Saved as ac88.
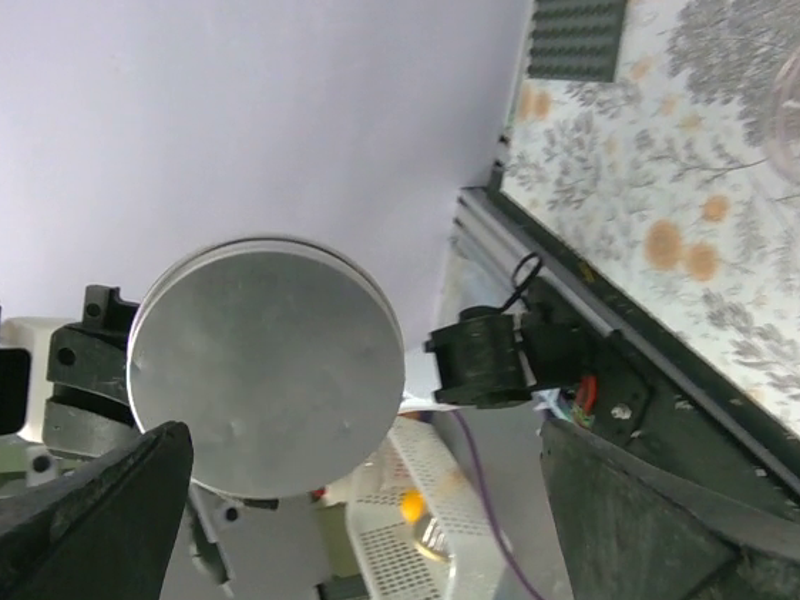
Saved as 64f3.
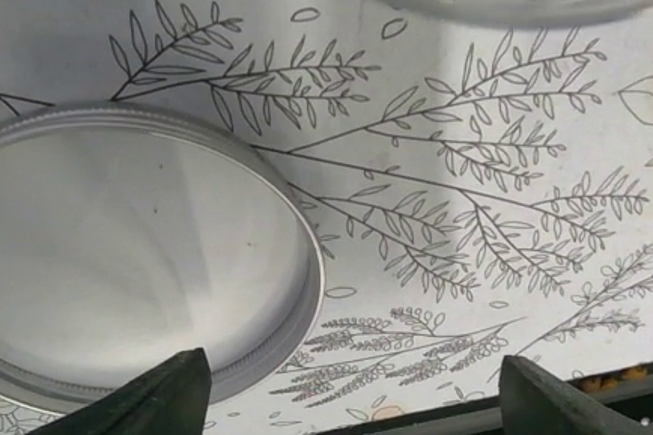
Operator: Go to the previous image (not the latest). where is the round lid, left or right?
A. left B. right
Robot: A.
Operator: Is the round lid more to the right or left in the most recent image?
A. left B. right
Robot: A.
